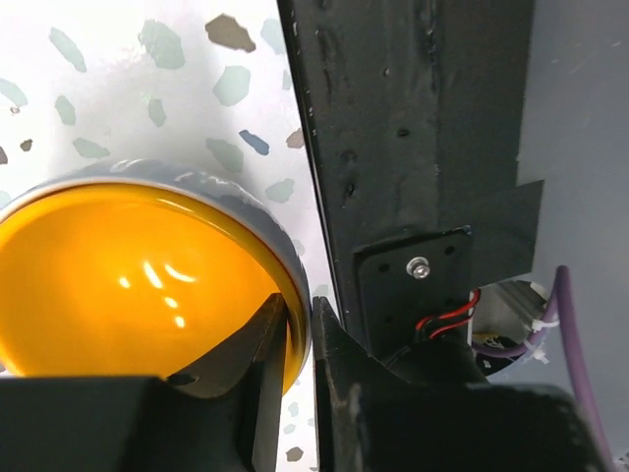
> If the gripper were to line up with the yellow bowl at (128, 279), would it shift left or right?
left
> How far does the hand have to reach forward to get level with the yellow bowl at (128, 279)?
around 14mm
